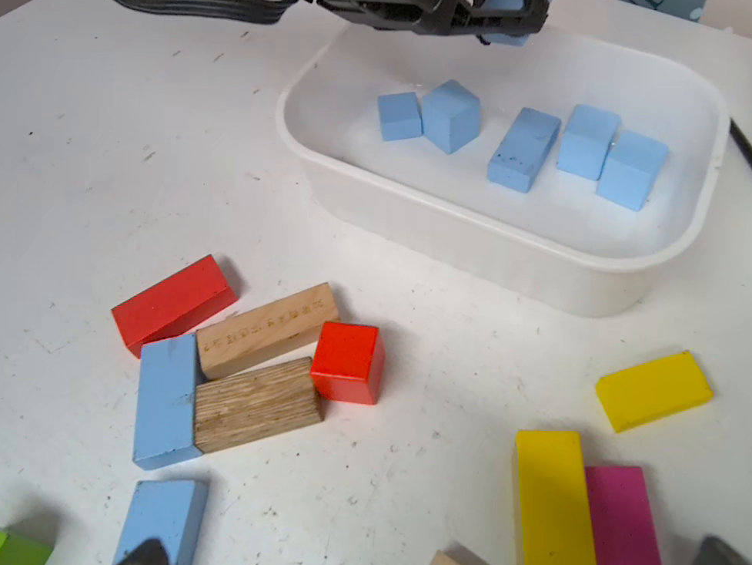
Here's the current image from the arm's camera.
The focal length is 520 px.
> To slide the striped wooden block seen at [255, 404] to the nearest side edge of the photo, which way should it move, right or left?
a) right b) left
b
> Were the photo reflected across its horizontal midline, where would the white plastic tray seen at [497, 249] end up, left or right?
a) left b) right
b
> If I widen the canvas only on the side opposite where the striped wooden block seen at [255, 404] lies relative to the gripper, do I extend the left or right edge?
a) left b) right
b
